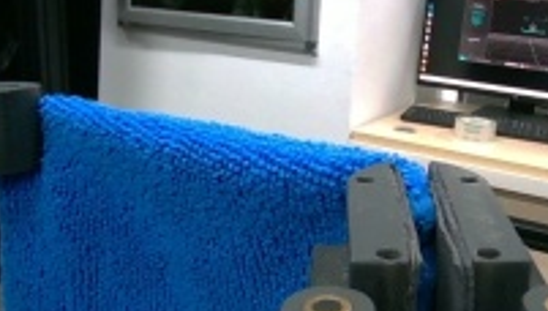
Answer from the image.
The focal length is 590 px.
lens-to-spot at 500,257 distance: 0.08 metres
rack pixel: not in frame
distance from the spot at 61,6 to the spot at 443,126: 1.00 metres
